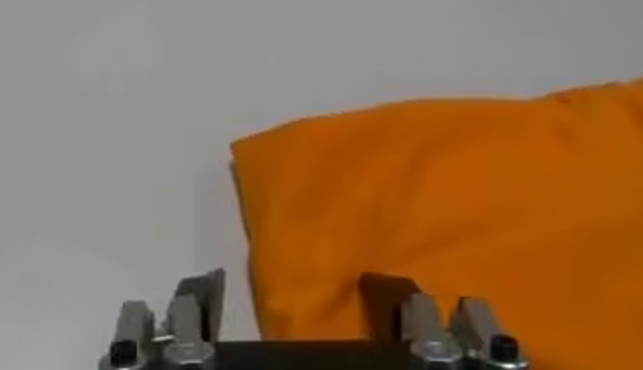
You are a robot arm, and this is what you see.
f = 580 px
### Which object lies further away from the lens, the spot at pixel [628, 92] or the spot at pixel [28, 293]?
spot at pixel [628, 92]

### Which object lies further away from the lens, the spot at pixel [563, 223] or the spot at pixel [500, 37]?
spot at pixel [500, 37]

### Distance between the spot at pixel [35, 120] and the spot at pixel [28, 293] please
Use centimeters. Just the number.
8.7

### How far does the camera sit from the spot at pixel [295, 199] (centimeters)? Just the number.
26.6

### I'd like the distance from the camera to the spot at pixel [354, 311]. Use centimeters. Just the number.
26.7

